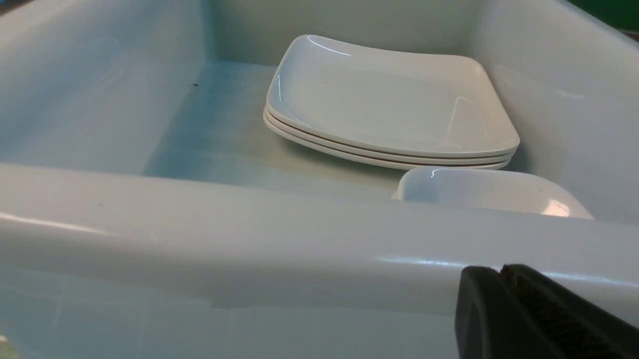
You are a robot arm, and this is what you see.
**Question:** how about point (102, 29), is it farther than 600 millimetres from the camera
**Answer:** nope

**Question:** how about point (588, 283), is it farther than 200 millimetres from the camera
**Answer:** nope

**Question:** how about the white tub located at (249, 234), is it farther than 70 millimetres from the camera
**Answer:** yep

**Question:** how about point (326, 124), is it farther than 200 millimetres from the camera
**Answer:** yep

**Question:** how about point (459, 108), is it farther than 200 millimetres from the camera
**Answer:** yep

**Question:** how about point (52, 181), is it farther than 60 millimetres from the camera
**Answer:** yep

